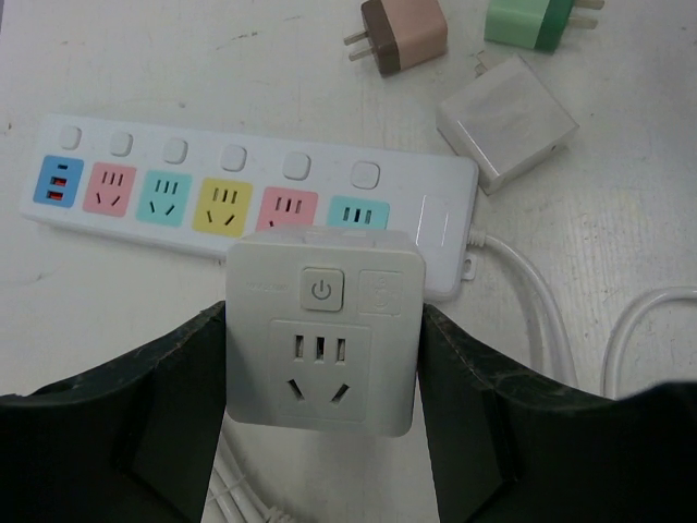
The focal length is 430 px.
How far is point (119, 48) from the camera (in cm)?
33.4
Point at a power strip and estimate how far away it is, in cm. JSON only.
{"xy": [182, 190], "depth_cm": 26.7}
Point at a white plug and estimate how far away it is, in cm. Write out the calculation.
Location: (504, 120)
Edge pixels: (471, 83), (535, 163)
Span in pixels = sqrt((535 - 471)^2 + (163 - 83)^2) = 102 px
Physical span: about 5.8 cm
Depth = focal length * physical span / span in pixels = 430 * 5.8 / 102 = 24.5 cm
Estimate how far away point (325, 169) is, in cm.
25.0
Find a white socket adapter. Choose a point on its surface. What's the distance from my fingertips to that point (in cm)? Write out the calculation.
Where the fingertips would meet: pixel (324, 313), depth: about 14.9 cm
White socket adapter: pixel (325, 300), depth: about 12.5 cm
Ahead = object depth - fingertip depth = 12.5 - 14.9 = -2.4 cm
Right of the fingertips: about 0.1 cm
Down from the fingertips: about -0.7 cm
Distance = sqrt(ahead^2 + right^2 + down^2) = sqrt((-2.4)^2 + 0.1^2 + (-0.7)^2) = 2.5 cm
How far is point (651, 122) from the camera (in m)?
0.244
